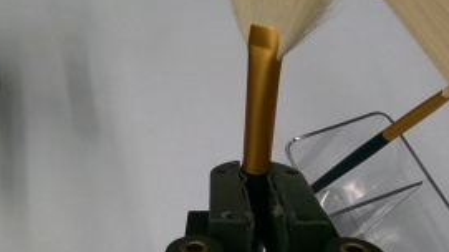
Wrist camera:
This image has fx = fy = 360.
Give me the longest visible dimension of the gold ferrule located at 264,63. I need it in cm.
3.6 cm

How far is the gold ferrule located at 264,63 from where the picture was taken? I need it in cm.
8.4 cm

How far away from the viewer does the brush located at 443,96 sit? I need it in cm.
16.4 cm

From the brush located at 443,96, how far is the gold ferrule located at 264,63? I need it in cm.
12.2 cm

